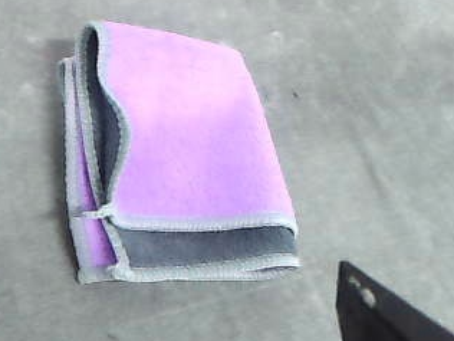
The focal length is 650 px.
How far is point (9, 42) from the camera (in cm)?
34.8
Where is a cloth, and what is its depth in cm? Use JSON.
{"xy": [178, 194], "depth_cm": 32.5}
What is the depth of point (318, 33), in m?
0.468
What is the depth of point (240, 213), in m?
0.335
